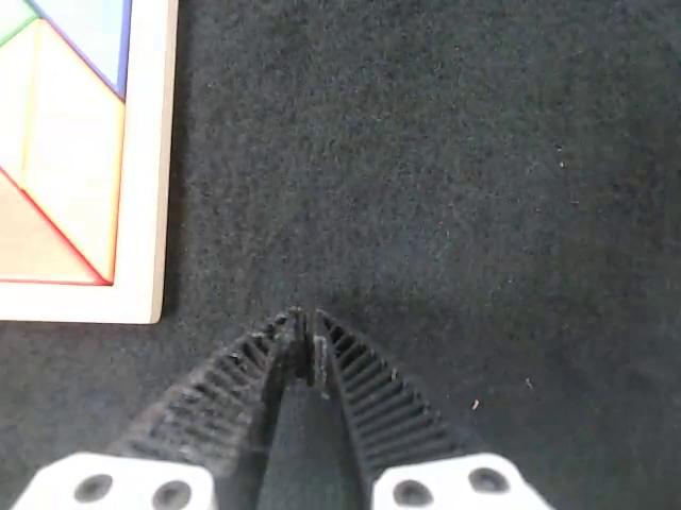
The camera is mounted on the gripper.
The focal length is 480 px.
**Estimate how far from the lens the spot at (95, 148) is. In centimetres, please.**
Somewhere near 15.4 cm.

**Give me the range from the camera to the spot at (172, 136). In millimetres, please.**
The camera is 160 mm from the spot at (172, 136).

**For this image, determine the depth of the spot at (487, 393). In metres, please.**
The depth is 0.159 m.

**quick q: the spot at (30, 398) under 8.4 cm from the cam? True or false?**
False

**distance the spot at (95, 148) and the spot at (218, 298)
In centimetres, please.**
That's roughly 6.1 cm.

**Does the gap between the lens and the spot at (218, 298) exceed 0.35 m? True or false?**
False

